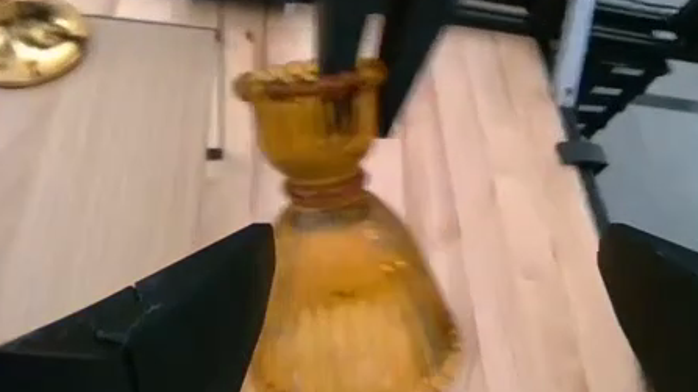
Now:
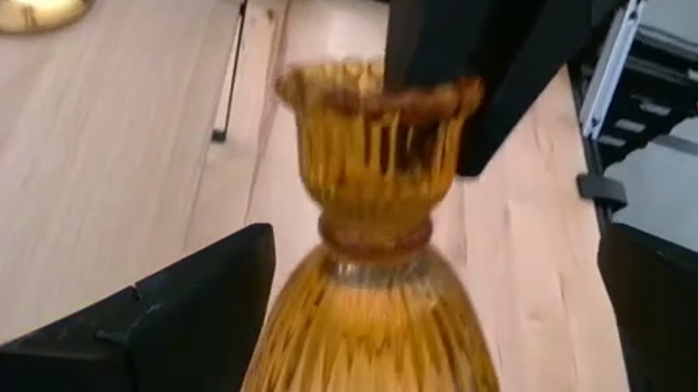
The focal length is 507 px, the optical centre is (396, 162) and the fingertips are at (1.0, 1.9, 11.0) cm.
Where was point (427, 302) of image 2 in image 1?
[373, 237]
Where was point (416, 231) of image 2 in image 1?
[352, 181]
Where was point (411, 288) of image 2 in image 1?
[358, 226]
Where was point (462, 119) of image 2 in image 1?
[373, 90]
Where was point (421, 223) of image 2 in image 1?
[355, 174]
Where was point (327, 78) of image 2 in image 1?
[270, 75]
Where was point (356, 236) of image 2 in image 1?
[309, 191]
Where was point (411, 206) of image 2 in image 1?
[345, 162]
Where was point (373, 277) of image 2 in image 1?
[326, 221]
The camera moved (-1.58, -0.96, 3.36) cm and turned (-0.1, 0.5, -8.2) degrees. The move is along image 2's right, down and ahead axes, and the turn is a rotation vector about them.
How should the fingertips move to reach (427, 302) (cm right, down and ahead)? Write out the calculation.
Same point in image 1: (373, 237)
Lens distortion: small
With the camera's turn undone = (373, 237) rotated by (0.1, -0.5, 8.2) degrees = (358, 232)
Shift in y = 232 - 302 = -70 px
Pixels from centre = 232 - 162 = 70 px
Depth = (focal length × move down - pixels from centre × move ahead) / shift = (507 × (-0.96) - 70 × 3.36) / (-70) = (-486.72 - 235.2) / (-70) = -721.92 / (-70) = 10.3 cm
Right of the camera = (x - centre x) × depth / focal length = (427 - 396) × 10.3 / 507 = 0.6 cm
Down from the camera = (y - centre y) × depth / focal length = (302 - 162) × 10.3 / 507 = 2.8 cm
Offset = (right, down, depth) - fingertips = (0.6, 2.8, 10.3) - (1.0, 1.9, 11.0) = (-0.4, 0.9, -0.7) cm
Is that point where the fingertips would close? yes
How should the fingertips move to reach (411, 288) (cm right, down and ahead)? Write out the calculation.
Same point in image 1: (358, 226)
Lens distortion: small
With the camera's turn undone = (358, 226) rotated by (0.1, -0.5, 8.2) degrees = (345, 219)
Shift in y = 219 - 288 = -69 px
Pixels from centre = 219 - 162 = 57 px
Depth = (focal length × move down - pixels from centre × move ahead) / shift = (507 × (-0.96) - 57 × 3.36) / (-69) = (-486.72 - 191.52) / (-69) = -678.24 / (-69) = 9.8 cm
Right of the camera = (x - centre x) × depth / focal length = (411 - 396) × 9.8 / 507 = 0.3 cm
Down from the camera = (y - centre y) × depth / focal length = (288 - 162) × 9.8 / 507 = 2.4 cm
Offset = (right, down, depth) - fingertips = (0.3, 2.4, 9.8) - (1.0, 1.9, 11.0) = (-0.7, 0.5, -1.2) cm
Is that point where the fingertips would close? yes
